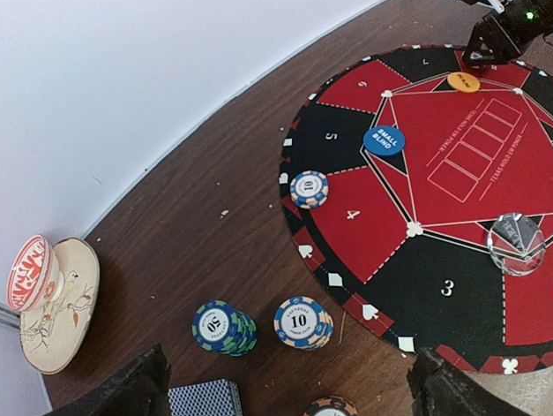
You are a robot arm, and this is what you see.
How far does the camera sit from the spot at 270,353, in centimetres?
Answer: 23.6 centimetres
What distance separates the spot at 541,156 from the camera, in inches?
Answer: 9.6 inches
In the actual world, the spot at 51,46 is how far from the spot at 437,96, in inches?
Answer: 20.1 inches
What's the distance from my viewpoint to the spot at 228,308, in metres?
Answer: 0.220 metres
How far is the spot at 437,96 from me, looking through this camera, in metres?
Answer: 0.339 metres
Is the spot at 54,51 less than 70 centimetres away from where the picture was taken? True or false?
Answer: true
